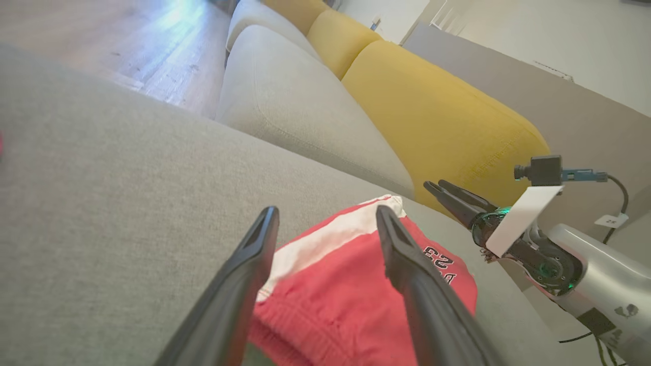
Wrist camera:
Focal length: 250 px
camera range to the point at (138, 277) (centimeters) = 13.5
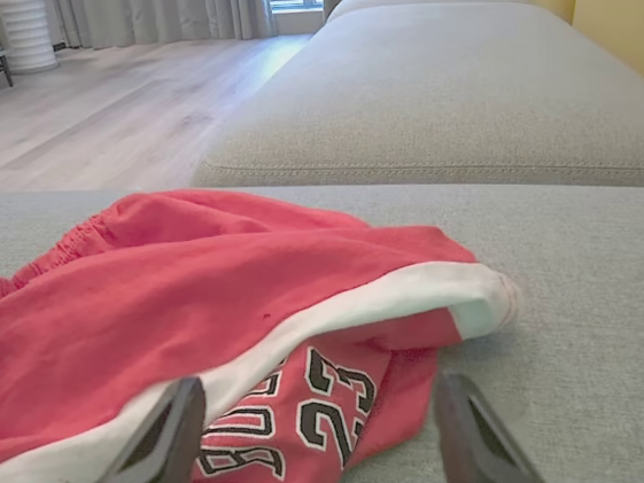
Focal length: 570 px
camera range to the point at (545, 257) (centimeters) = 28.9
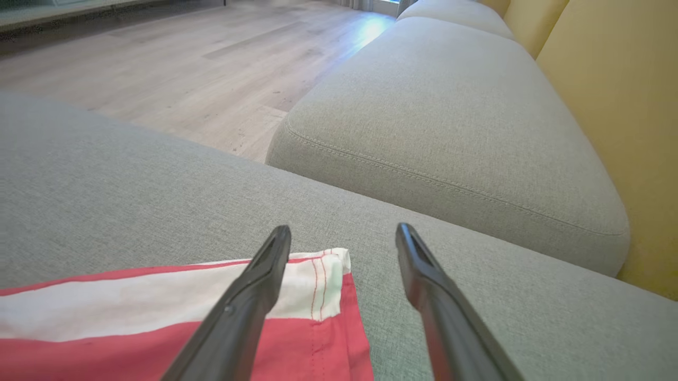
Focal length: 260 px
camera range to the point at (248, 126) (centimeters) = 101.0
